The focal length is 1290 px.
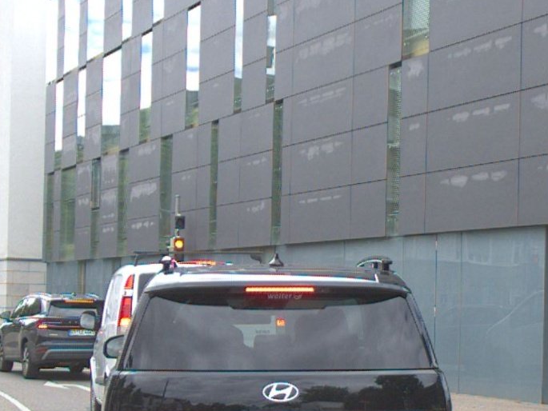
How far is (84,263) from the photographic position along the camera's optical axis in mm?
45772

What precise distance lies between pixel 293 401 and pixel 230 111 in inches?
1073

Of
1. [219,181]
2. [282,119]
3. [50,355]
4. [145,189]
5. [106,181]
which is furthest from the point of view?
[106,181]

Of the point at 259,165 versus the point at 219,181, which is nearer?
the point at 259,165

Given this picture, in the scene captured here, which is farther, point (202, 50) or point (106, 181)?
point (106, 181)

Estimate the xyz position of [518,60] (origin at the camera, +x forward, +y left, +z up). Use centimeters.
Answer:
(2148, -405, 229)

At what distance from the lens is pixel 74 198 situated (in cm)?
4646

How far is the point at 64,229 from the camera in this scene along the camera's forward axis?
157 ft

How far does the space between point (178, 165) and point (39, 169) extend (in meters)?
21.1

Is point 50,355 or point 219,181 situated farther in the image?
point 219,181

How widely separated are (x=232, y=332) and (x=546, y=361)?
1367 cm

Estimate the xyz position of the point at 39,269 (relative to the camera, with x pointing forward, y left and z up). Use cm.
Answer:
(5588, 1006, -261)

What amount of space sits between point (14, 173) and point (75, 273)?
10783 mm

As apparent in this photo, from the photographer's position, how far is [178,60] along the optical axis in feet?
121

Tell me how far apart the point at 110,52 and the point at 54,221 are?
901 centimetres

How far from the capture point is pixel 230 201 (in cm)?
3286

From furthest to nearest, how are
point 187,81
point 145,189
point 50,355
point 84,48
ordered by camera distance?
point 84,48
point 145,189
point 187,81
point 50,355

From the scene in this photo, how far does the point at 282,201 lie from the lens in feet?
99.5

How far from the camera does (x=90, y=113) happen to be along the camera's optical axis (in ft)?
147

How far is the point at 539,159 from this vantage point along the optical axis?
20707 millimetres

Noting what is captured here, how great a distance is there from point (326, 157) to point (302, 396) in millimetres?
22222

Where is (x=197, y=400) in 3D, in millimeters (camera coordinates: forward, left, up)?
(5886, 352, -848)

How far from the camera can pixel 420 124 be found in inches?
959
